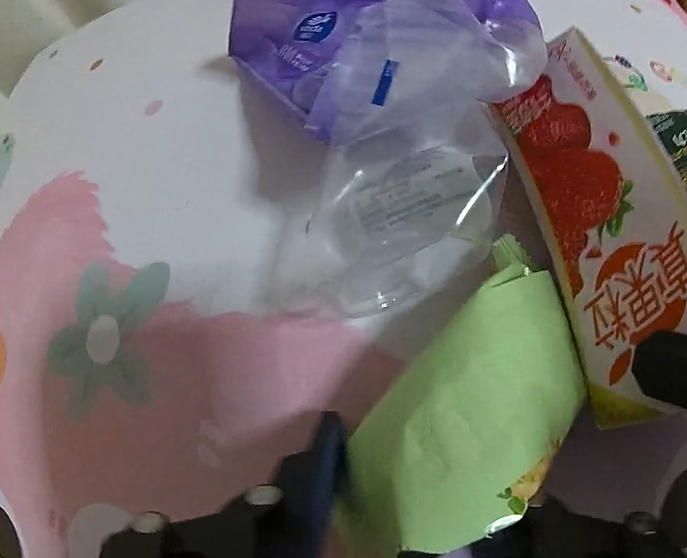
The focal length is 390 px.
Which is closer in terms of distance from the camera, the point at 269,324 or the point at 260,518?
the point at 260,518

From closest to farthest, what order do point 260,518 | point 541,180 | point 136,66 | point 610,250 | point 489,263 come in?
point 260,518
point 610,250
point 541,180
point 489,263
point 136,66

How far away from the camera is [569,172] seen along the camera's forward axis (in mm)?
103

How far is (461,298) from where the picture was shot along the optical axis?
0.444ft

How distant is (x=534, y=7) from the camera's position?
19.6cm

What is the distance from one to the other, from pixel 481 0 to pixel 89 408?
206mm

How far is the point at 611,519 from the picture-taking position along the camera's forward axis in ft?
0.330

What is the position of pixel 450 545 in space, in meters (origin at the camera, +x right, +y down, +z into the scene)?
(0.022, 0.057, 0.067)

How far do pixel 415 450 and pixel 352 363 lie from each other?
5.3 cm

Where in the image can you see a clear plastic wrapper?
[410,215]

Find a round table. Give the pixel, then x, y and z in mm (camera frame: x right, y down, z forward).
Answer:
[138, 380], at (-84, 38, 138)

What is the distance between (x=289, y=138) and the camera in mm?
166

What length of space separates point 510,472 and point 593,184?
0.085 m

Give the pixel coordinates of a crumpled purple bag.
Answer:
(328,20)

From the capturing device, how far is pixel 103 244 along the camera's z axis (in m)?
0.161

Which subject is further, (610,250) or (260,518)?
(610,250)

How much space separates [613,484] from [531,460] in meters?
0.075

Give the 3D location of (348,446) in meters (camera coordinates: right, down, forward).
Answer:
(0.001, 0.048, 0.106)

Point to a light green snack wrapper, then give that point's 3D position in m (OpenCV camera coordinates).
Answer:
(473,410), at (0.029, 0.030, 0.082)

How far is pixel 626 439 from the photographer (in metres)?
0.111

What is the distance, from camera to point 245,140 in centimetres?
16.9
